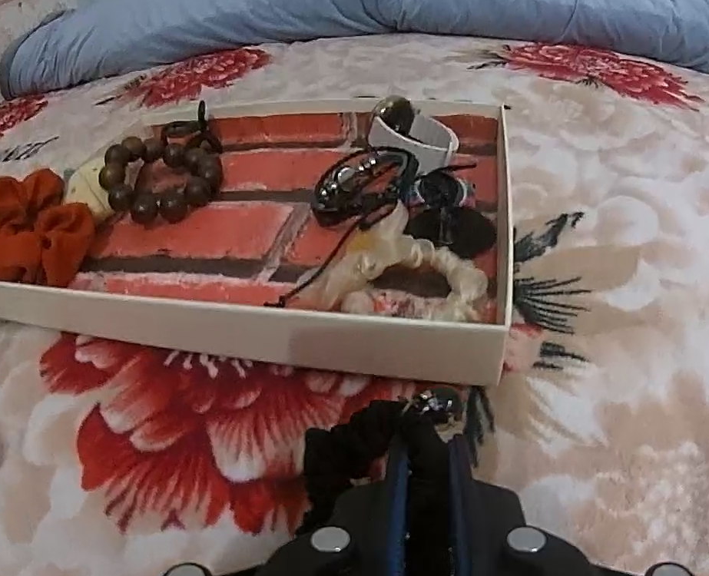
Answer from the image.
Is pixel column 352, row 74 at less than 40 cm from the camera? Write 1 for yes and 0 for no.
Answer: 0
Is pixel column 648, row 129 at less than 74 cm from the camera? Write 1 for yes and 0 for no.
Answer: 1
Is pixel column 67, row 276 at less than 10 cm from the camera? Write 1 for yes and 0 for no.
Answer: 0
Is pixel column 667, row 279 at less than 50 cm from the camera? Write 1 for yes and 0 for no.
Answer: 1
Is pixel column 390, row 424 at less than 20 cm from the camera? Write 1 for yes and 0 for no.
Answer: 1
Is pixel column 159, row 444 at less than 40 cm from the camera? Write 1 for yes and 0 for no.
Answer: 1
